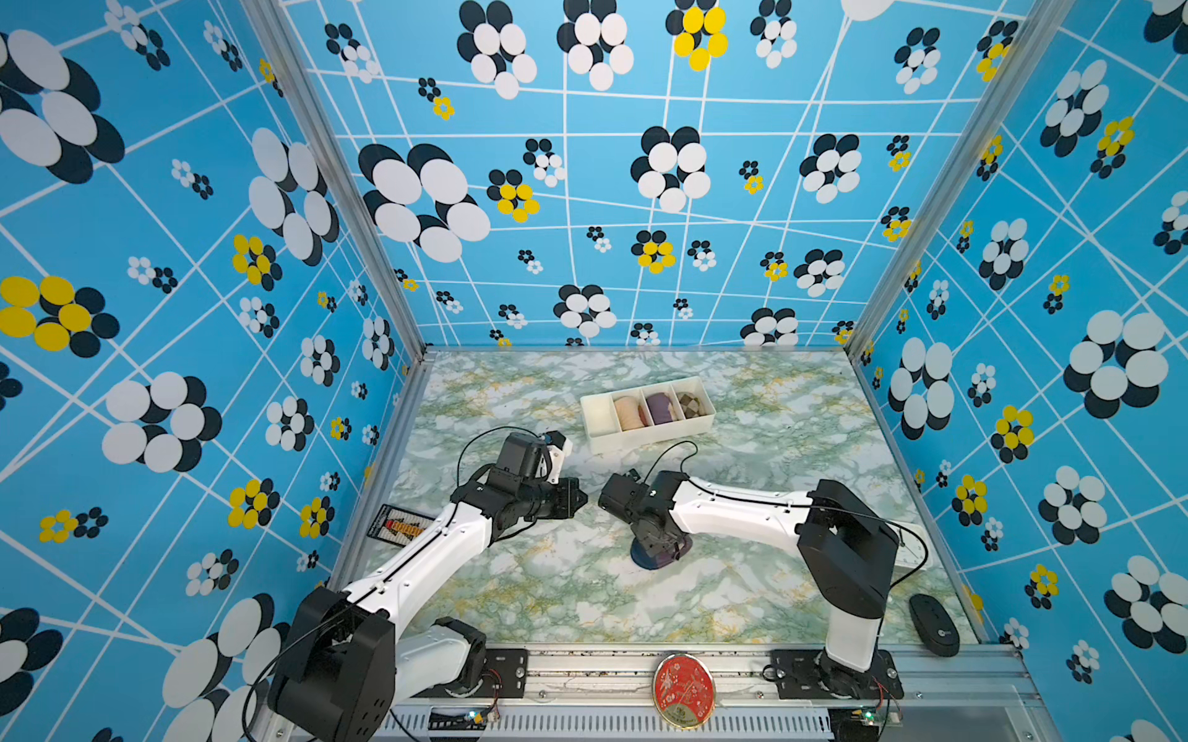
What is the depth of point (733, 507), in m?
0.551
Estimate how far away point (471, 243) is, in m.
1.020
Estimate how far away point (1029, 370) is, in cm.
75.8
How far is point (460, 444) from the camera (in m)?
1.041
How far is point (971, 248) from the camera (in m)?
0.870
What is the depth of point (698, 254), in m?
1.057
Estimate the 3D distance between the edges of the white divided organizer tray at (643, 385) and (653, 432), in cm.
11.6
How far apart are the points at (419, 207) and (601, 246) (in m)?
0.392
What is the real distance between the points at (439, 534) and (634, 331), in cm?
81.7
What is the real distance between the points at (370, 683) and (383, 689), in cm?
3.0
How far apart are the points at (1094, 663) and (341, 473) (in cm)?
129.2
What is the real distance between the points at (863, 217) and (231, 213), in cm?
115.9
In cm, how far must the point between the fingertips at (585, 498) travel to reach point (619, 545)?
13.4
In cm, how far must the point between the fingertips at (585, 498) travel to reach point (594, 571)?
14.6
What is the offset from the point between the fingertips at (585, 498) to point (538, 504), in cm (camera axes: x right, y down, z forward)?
-6.8, -2.1, -12.8
